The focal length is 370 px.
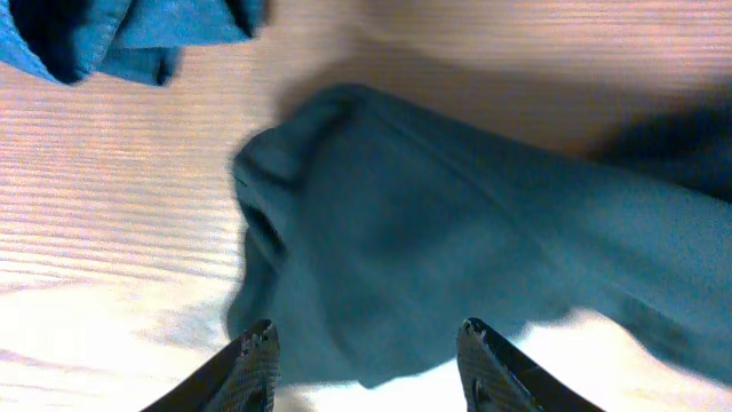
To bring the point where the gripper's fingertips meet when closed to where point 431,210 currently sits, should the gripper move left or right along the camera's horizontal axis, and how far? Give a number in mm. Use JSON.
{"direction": "right", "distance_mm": 34}

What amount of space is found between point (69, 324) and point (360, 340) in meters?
0.194

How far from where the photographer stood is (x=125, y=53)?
180mm

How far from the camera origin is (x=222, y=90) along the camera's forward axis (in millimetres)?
201

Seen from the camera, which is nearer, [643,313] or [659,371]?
[643,313]

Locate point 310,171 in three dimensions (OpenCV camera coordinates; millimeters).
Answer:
(-31, -19, 199)

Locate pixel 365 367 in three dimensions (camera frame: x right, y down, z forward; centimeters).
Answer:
(-0.2, 9.5, 21.9)

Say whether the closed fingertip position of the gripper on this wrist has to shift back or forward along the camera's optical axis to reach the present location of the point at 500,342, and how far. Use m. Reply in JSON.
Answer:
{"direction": "back", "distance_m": 0.018}

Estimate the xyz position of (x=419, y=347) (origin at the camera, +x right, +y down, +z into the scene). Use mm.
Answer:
(29, 82, 217)

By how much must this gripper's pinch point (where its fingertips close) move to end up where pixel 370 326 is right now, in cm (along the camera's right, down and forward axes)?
(0.2, 3.4, 11.5)

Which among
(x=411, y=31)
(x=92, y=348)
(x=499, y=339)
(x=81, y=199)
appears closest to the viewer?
(x=499, y=339)

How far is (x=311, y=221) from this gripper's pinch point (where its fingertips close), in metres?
0.114

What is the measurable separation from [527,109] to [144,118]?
210 millimetres

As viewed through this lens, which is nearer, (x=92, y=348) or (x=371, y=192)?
(x=371, y=192)

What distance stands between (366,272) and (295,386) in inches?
3.82

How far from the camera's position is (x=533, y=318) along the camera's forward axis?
0.218 meters

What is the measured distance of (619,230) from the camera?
18.3 centimetres

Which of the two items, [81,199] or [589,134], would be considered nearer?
[589,134]

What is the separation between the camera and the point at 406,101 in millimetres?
195

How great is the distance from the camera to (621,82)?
19.0cm

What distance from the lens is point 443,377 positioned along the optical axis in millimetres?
237

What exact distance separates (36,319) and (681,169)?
39.7 centimetres

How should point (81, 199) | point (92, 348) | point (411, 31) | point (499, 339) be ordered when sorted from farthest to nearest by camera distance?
1. point (92, 348)
2. point (81, 199)
3. point (411, 31)
4. point (499, 339)

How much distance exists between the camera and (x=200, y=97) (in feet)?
0.664

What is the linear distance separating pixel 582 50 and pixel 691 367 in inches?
7.69

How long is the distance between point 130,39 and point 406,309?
0.619 ft

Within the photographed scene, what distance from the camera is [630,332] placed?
22.0 centimetres
